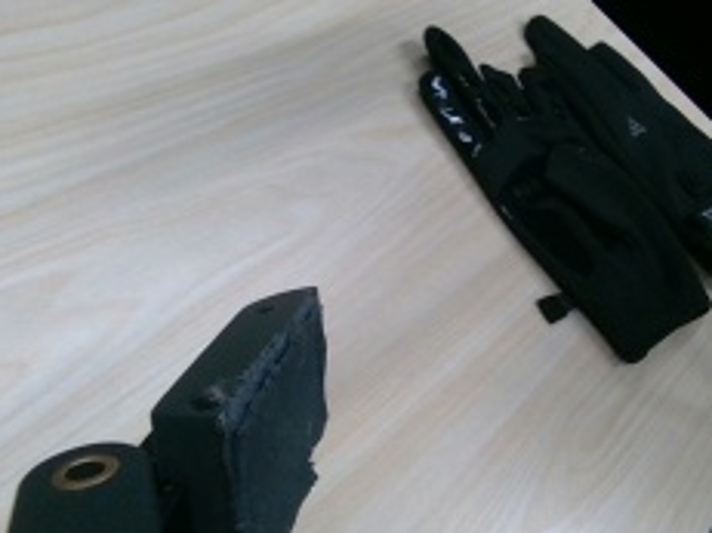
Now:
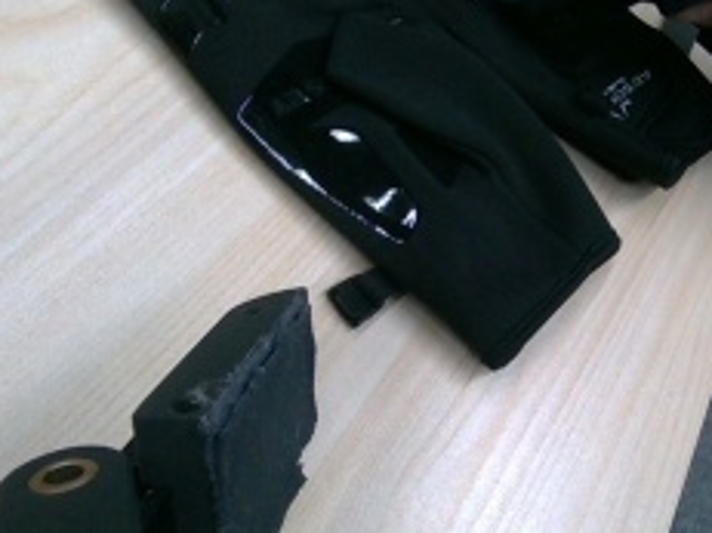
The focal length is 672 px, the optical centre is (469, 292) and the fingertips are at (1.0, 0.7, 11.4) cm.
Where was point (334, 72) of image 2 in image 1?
[547, 177]
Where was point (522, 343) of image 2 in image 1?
[646, 351]
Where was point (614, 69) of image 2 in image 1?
out of view
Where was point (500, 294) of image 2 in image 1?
[635, 319]
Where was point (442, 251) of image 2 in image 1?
[603, 288]
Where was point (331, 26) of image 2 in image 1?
[546, 149]
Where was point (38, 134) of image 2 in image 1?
[397, 190]
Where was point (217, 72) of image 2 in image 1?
[483, 169]
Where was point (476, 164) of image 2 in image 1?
[624, 242]
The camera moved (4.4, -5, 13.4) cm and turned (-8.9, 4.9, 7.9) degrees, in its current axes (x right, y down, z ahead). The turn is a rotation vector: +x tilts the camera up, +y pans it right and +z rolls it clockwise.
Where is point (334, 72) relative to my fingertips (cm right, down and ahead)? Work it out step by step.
In image 1: (547, 177)
Lens distortion: small
Without the rotation = (547, 177) rotated by (8.9, -4.9, -7.9) degrees = (467, 61)
Disparity in x = 467 - 334 = 133 px
Pixels from centre = 467 - 469 = -2 px
Depth = (focal length × move right - pixels from centre × move ahead) / disparity = (672 × 4.4 - (-2) × 13.4) / 133 = (2956.8 - (-26.8)) / 133 = 2983.6 / 133 = 22.4 cm
Right of the camera = (x - centre x) × depth / focal length = (334 - 469) × 22.4 / 672 = -4.5 cm
Down from the camera = (y - centre y) × depth / focal length = (72 - 292) × 22.4 / 672 = -7.3 cm
From the fingertips = (right, down, depth) - fingertips = (-4.5, -7.3, 22.4) - (1.0, 0.7, 11.4) = (-5.5, -8.0, 11.0) cm
Is that point where the fingertips would close? no
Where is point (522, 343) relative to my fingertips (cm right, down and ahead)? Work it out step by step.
In image 1: (646, 351)
Lens distortion: small
Without the rotation = (646, 351) rotated by (8.9, -4.9, -7.9) degrees = (585, 226)
Disparity in y = 226 - 343 = -117 px
Pixels from centre = 226 - 292 = -66 px
Depth = (focal length × move down - pixels from centre × move ahead) / disparity = (672 × (-5) - (-66) × 13.4) / (-117) = (-3360 - (-884.4)) / (-117) = -2475.6 / (-117) = 21.2 cm
Right of the camera = (x - centre x) × depth / focal length = (522 - 469) × 21.2 / 672 = 1.7 cm
Down from the camera = (y - centre y) × depth / focal length = (343 - 292) × 21.2 / 672 = 1.6 cm
From the fingertips = (right, down, depth) - fingertips = (1.7, 1.6, 21.2) - (1.0, 0.7, 11.4) = (0.7, 0.9, 9.8) cm
Is that point where the fingertips would close? no
